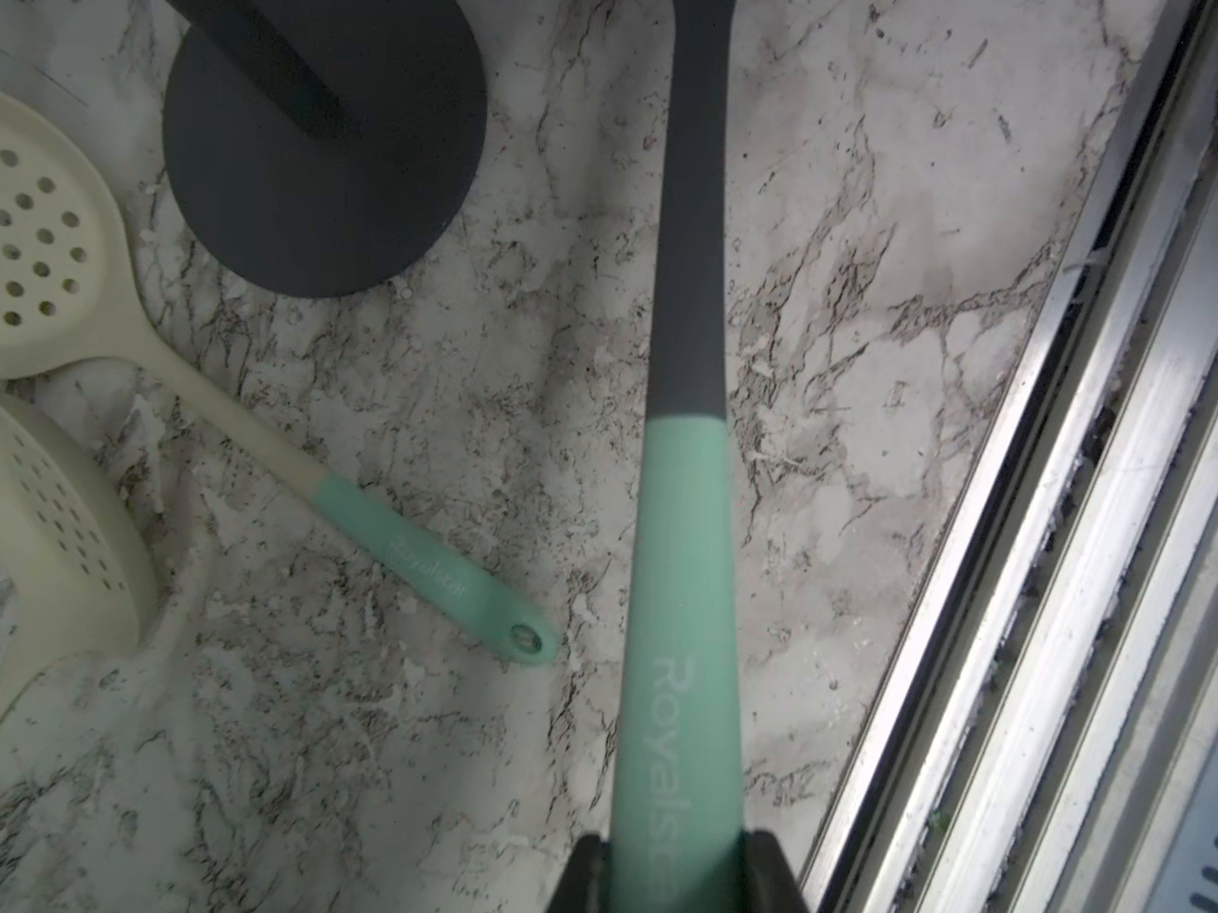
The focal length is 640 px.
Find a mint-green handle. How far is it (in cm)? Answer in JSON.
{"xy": [469, 596], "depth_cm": 23.4}
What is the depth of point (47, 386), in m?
0.26
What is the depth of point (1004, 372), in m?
0.23
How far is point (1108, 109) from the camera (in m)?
0.23
